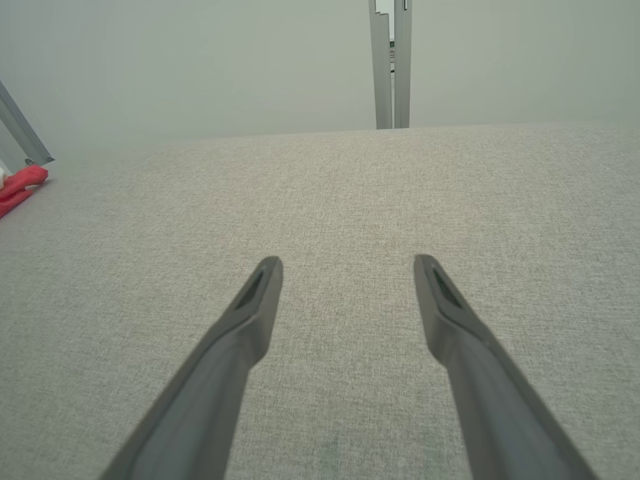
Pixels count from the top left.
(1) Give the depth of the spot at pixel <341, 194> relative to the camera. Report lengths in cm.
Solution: approximately 31.4 centimeters
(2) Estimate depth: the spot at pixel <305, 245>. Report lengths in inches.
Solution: approximately 10.6 inches
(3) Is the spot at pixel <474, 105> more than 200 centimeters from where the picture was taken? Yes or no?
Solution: no
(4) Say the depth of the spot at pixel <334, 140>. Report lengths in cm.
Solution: approximately 43.1 centimeters
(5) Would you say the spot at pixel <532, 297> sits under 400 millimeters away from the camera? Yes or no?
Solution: yes
